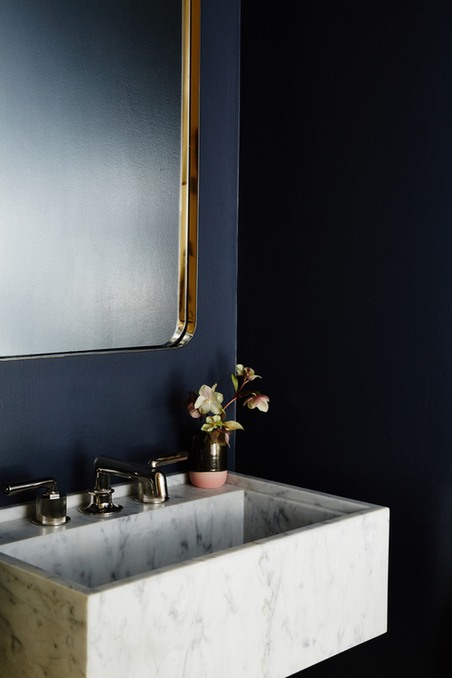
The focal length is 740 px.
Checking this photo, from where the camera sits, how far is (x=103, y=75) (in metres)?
1.50

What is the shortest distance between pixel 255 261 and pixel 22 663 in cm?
103

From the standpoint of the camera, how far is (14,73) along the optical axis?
1339mm

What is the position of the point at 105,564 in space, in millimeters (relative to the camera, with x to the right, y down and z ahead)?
(-220, 409, 1351)

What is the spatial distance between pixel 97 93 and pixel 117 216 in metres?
0.25

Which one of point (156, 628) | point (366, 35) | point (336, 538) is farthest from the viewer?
point (366, 35)

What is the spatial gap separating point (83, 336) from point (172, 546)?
45 centimetres

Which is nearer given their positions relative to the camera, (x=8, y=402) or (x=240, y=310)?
(x=8, y=402)

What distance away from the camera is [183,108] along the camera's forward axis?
5.35 feet

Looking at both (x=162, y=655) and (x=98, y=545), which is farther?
(x=98, y=545)

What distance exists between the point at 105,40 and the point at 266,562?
1.05 m

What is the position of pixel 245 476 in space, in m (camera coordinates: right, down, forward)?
(0.04, 0.30, 1.64)

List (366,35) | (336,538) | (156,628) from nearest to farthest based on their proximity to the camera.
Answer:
1. (156,628)
2. (336,538)
3. (366,35)

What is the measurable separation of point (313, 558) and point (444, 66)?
3.12ft

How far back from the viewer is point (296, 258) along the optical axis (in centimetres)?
170

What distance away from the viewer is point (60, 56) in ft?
4.65

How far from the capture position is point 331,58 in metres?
1.62

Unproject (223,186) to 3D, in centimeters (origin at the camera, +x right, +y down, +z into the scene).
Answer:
(0, -37, 178)

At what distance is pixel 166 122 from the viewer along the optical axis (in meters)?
1.61

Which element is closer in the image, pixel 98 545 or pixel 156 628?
pixel 156 628

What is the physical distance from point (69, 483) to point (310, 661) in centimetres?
56

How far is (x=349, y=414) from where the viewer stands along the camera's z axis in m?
1.60

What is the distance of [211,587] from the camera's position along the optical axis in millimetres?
1112
